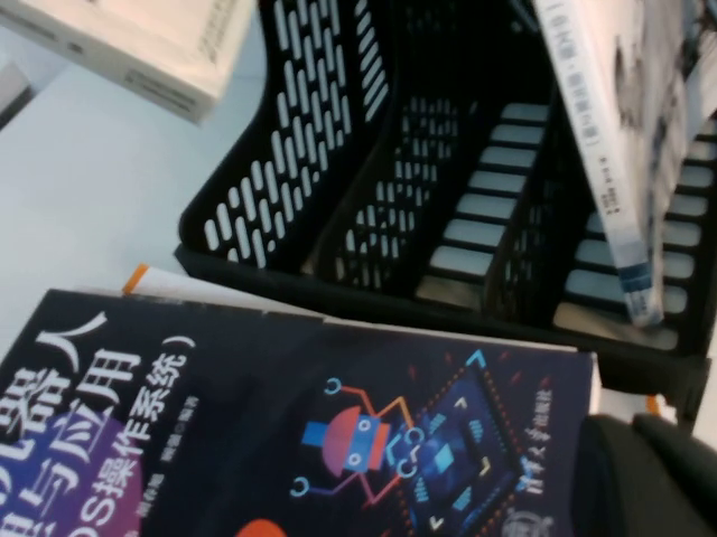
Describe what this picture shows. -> A dark book with a cartoon robot and Chinese text on its cover lies in front of a black slotted rack holding another book upright, with part of a pale box-like or book-like object at the top left.
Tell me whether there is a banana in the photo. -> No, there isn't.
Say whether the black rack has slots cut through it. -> Yes, the black rack has many rounded slots cut through it.
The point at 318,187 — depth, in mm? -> 434
